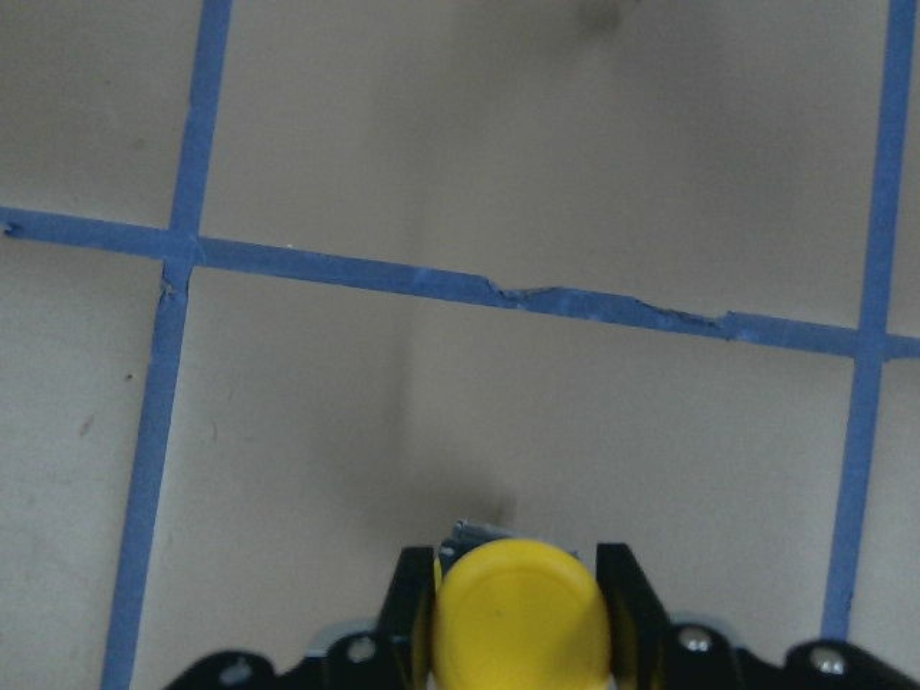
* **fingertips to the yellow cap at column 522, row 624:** 1.9 cm
